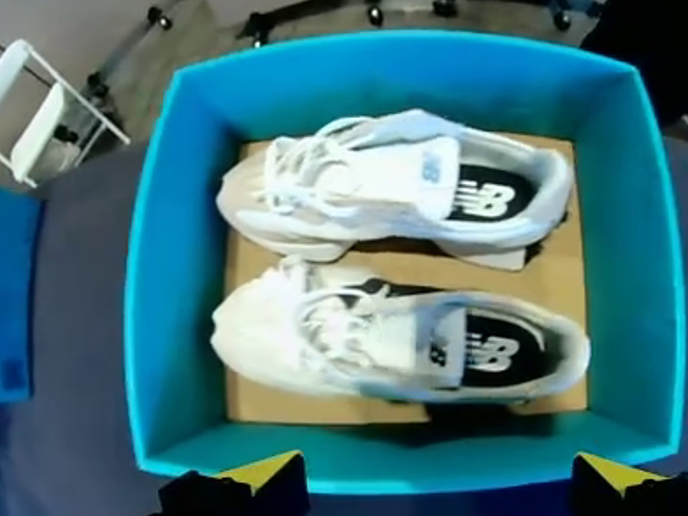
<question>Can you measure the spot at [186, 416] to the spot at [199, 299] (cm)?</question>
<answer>10.0</answer>
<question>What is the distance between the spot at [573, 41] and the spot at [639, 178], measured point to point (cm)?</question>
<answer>160.0</answer>
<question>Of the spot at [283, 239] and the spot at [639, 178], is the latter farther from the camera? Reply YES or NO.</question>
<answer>NO.</answer>
